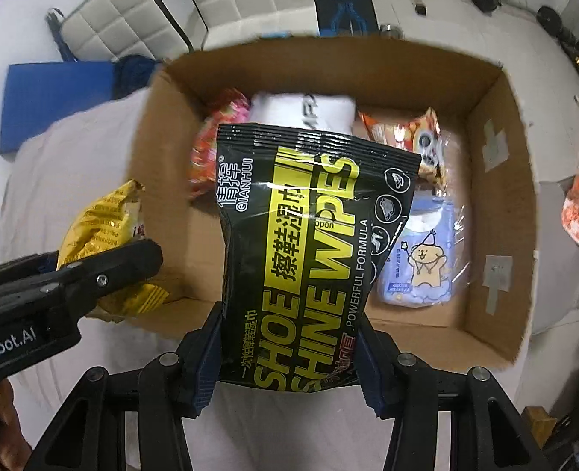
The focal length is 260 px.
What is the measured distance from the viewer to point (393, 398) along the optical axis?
0.06 m

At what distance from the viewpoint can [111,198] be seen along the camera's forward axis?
0.10 meters

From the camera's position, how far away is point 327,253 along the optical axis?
89mm

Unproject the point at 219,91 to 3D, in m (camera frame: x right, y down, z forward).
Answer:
(-0.077, -0.160, 0.255)

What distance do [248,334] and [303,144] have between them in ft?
0.24

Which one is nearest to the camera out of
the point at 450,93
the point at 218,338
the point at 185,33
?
the point at 218,338

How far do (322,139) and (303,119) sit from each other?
0.14 meters

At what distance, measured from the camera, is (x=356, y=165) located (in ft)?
0.30

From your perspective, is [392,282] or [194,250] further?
[194,250]

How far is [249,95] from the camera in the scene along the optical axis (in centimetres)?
26.1

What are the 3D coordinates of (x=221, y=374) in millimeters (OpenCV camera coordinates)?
(-28, 57, 95)

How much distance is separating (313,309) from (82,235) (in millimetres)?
108

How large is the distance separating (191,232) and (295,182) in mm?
228

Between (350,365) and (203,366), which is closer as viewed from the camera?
(203,366)

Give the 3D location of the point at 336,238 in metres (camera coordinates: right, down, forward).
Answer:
(0.016, 0.001, 0.089)

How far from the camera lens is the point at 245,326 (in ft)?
0.31

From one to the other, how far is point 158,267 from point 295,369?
77 mm

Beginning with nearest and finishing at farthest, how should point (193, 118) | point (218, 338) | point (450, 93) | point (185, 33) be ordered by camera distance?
point (218, 338)
point (450, 93)
point (193, 118)
point (185, 33)

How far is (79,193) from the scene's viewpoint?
0.34 meters

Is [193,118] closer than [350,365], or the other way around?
[350,365]

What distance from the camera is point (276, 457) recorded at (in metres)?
0.24

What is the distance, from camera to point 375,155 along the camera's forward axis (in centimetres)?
9.1

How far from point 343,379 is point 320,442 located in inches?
8.98
